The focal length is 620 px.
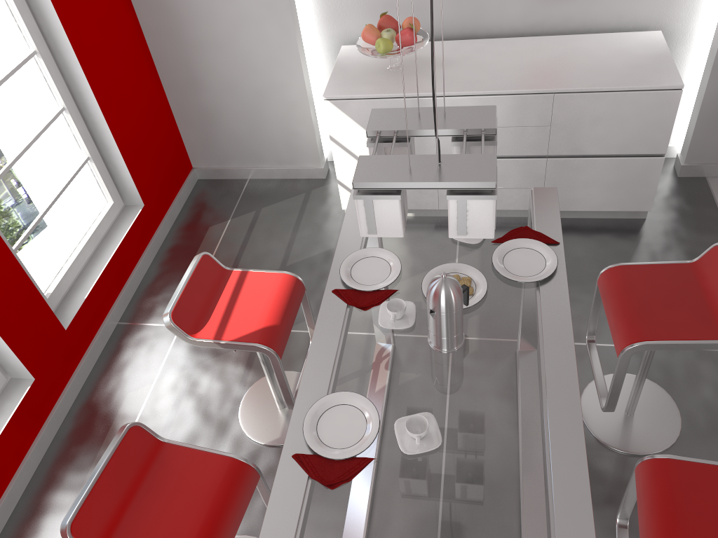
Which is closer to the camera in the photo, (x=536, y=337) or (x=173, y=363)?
(x=536, y=337)

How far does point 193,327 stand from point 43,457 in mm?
1220

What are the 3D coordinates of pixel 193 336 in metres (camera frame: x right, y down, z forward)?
(-0.64, 0.26, 2.39)

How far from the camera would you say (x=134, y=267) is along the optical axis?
3.74 meters

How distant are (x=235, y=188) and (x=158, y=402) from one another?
69.4 inches

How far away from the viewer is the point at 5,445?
2747 millimetres

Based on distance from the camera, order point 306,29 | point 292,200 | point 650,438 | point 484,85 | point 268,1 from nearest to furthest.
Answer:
point 650,438
point 484,85
point 268,1
point 306,29
point 292,200

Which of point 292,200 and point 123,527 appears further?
point 292,200

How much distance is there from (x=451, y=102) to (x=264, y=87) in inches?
50.7

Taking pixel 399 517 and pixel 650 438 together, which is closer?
pixel 399 517

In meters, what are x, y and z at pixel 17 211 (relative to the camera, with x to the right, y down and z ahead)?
(-1.62, -0.28, 2.96)

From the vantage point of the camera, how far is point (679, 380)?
2.85m

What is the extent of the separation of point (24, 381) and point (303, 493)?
1.94m

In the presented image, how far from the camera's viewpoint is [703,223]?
3556 mm

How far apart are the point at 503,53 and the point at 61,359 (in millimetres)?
2839

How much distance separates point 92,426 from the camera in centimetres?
305

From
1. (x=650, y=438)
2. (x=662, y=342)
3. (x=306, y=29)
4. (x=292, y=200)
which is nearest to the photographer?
(x=662, y=342)

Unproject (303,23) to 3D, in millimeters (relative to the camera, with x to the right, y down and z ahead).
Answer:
(-335, -1497, 3787)

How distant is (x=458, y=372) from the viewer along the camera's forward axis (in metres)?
1.82

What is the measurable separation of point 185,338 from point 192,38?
2.17m

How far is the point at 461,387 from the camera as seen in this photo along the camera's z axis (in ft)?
5.84

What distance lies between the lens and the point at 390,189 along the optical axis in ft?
4.31

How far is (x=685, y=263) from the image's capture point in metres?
2.36
